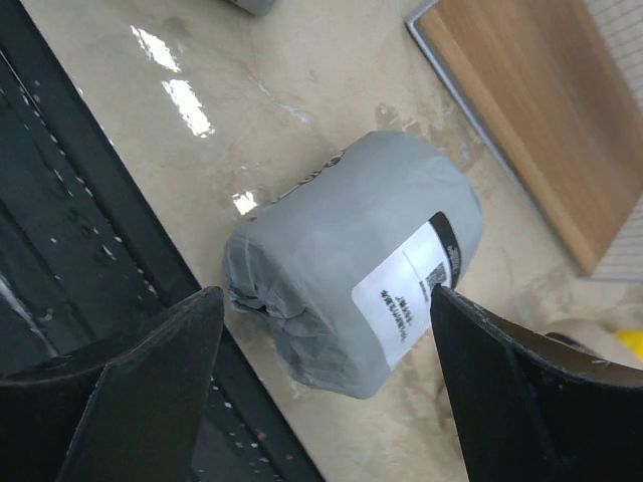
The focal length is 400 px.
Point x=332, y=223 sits 19.1 centimeters from the camera.
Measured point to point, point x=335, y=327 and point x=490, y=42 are 29.6 centimeters apart.
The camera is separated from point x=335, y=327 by 17.9 centimeters.
